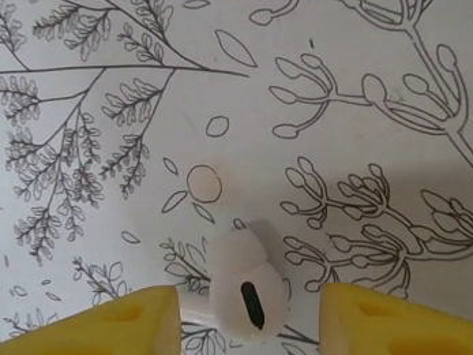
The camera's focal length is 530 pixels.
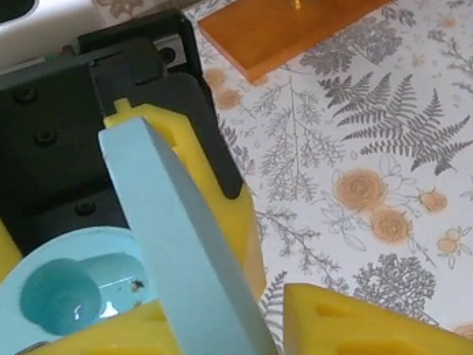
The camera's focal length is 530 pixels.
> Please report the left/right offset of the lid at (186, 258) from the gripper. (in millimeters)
left: 9
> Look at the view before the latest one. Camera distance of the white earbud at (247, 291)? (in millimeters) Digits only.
107
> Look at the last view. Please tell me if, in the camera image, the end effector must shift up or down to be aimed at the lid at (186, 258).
up
